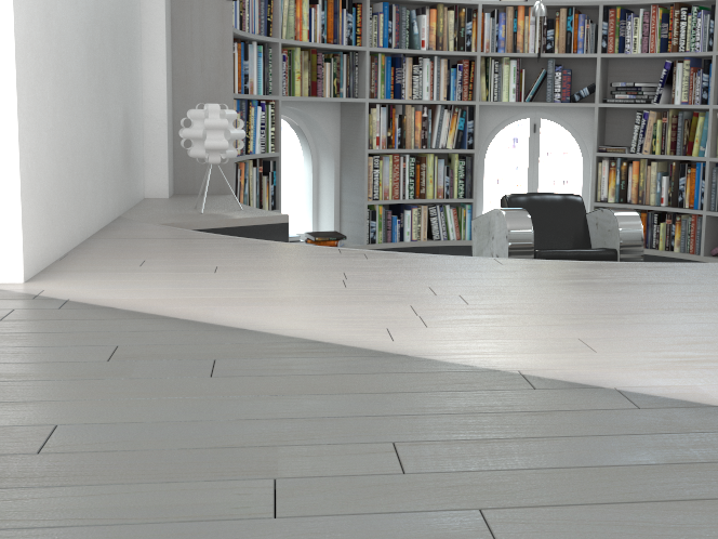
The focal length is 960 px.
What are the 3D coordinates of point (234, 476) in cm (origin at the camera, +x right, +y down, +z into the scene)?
(-17, 29, 136)

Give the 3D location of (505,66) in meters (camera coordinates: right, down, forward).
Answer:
(1.16, -1.60, 7.49)

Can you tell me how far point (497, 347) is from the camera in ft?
6.88

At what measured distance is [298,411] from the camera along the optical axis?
165 cm

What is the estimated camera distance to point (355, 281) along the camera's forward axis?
9.45 feet

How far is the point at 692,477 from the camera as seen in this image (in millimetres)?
1355

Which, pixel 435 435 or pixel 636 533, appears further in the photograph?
pixel 435 435

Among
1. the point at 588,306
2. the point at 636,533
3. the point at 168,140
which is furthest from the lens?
the point at 168,140

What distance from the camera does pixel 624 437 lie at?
152 centimetres

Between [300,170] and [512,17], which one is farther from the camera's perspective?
[300,170]

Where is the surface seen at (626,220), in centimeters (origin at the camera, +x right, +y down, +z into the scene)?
(153, -28, 540)

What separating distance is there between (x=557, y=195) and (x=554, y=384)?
4.21m

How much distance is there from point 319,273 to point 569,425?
1.54 metres

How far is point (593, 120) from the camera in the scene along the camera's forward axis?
303 inches

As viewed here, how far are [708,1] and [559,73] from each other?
1213 millimetres

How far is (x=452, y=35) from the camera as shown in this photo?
24.2 ft

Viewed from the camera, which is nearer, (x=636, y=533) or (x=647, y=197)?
(x=636, y=533)

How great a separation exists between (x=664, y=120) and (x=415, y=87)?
1.91m

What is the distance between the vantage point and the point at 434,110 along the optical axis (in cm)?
757

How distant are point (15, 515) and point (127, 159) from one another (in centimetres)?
367

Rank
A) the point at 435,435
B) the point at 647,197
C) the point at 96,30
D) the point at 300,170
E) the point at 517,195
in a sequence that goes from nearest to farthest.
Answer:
the point at 435,435
the point at 96,30
the point at 517,195
the point at 647,197
the point at 300,170

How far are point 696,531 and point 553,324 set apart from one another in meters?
1.17

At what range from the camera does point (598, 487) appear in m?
1.32
